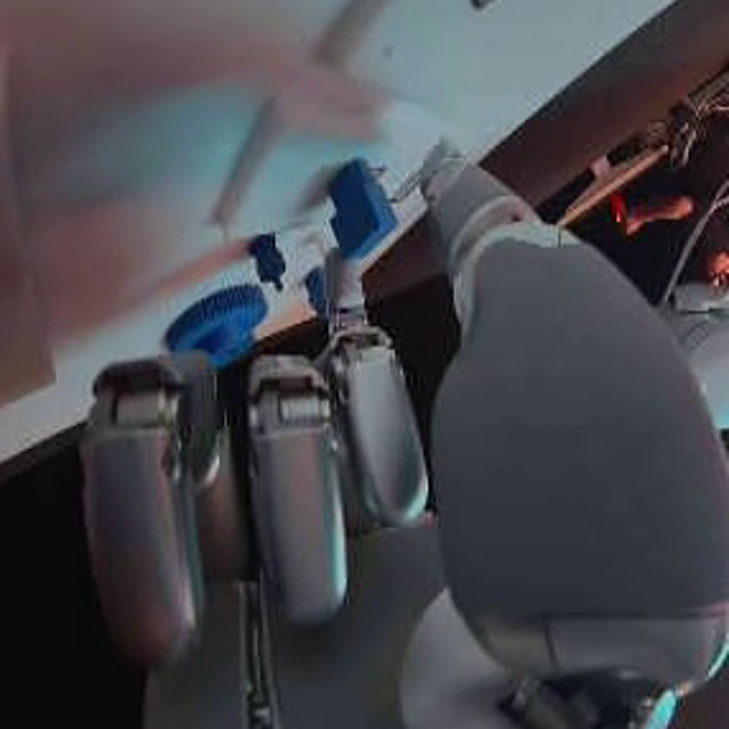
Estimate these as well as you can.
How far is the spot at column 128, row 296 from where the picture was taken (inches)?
4.8in
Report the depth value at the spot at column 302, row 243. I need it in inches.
7.1in
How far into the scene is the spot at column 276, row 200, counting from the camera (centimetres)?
11.9cm
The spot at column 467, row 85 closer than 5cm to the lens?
no
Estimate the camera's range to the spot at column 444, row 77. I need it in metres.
0.102m
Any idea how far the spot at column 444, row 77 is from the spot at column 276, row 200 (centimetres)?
7.1cm
